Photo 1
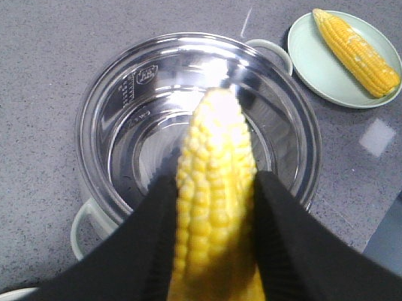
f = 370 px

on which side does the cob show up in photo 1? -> right
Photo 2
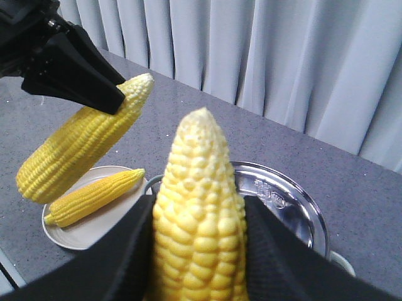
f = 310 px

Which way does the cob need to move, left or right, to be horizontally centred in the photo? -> right
